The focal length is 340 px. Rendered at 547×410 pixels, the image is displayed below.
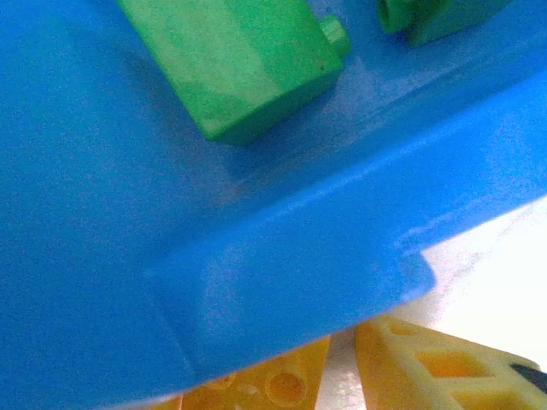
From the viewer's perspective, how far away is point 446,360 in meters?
0.07

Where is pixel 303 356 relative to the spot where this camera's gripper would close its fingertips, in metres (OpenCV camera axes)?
(0.007, -0.001, -0.016)

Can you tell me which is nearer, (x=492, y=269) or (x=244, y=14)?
(x=244, y=14)

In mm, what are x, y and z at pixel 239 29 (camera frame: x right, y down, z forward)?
(-5, -28, 54)

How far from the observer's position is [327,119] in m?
0.08

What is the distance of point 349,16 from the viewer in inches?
3.11

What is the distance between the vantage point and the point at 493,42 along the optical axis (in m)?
0.08

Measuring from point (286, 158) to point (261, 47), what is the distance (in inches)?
1.38

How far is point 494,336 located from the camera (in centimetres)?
8.8

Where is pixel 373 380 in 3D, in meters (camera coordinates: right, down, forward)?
(0.025, 0.041, 0.079)

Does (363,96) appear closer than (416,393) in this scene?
No

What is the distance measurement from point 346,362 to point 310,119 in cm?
6.8

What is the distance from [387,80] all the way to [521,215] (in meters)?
0.05

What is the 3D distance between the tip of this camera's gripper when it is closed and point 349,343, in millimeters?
23

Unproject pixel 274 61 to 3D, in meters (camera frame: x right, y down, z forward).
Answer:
(0.001, -0.024, 0.054)

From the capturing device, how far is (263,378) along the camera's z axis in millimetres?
76

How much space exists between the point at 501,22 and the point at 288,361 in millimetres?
95

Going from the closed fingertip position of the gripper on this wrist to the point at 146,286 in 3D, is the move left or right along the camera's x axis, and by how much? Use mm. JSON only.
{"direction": "left", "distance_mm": 17}

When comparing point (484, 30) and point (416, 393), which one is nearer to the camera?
point (416, 393)

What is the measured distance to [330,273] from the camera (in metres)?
0.04

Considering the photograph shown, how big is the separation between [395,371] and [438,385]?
11 mm

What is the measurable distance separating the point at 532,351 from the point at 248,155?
9.1 centimetres

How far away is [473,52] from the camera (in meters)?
0.08

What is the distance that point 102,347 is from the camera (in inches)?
1.35
